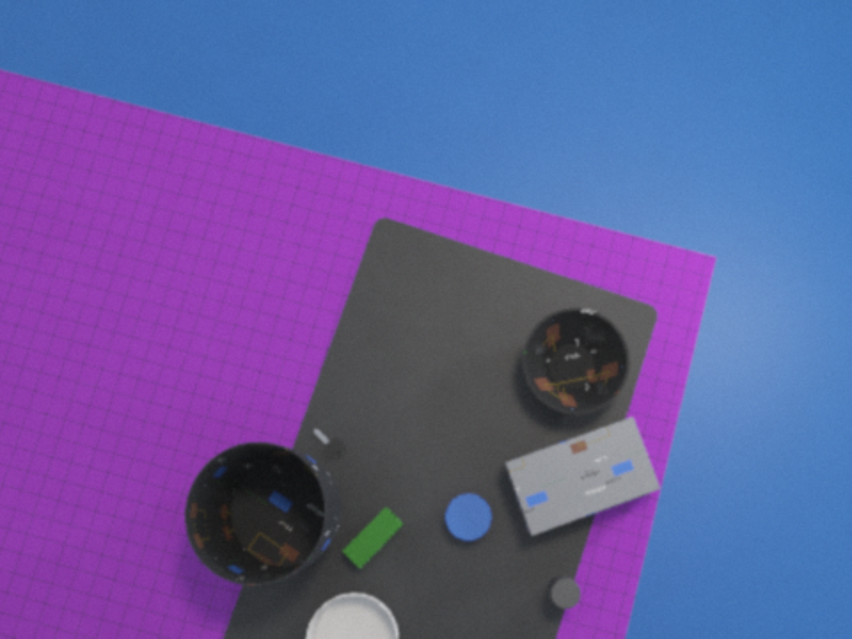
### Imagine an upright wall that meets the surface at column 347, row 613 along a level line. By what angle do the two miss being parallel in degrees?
90 deg.

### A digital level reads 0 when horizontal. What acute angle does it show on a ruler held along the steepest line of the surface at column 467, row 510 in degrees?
0 deg.

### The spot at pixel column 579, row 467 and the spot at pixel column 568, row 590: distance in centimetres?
12.0 cm.

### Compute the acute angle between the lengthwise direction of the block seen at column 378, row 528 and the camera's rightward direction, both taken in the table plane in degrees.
45 deg.

